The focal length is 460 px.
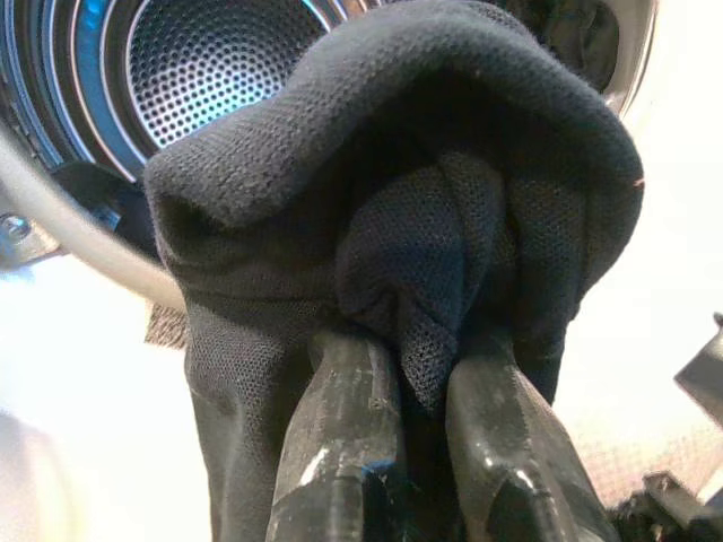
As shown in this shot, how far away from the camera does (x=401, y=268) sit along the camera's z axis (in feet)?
0.238

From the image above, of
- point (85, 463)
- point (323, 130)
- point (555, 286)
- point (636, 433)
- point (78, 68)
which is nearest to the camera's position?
point (323, 130)

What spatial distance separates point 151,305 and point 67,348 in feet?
0.137

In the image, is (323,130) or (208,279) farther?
(208,279)

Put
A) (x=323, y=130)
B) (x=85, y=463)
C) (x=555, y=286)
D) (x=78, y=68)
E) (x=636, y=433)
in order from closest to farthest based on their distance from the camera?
(x=323, y=130), (x=555, y=286), (x=85, y=463), (x=636, y=433), (x=78, y=68)

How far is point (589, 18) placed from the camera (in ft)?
0.996

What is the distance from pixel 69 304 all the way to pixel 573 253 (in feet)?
0.737

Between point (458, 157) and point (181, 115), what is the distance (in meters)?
0.706

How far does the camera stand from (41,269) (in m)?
0.209

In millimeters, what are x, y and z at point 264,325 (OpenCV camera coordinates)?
(-21, 11, 95)

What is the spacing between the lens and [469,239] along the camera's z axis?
7.3 centimetres

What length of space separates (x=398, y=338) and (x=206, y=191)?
0.039 meters

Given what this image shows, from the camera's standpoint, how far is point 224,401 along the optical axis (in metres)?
0.104

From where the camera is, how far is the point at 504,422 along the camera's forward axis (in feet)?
0.199

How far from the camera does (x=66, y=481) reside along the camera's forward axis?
20.8cm

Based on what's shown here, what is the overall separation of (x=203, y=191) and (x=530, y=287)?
0.057 metres

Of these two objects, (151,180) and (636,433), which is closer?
(151,180)

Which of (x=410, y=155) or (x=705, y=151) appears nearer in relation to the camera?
(x=410, y=155)

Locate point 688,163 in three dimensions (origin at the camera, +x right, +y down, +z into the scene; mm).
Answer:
(219, -76, 300)

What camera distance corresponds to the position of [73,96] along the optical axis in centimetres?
62.3

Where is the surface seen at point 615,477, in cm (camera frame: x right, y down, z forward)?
(16.3, 12.9, 28.9)

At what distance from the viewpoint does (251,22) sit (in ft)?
2.171
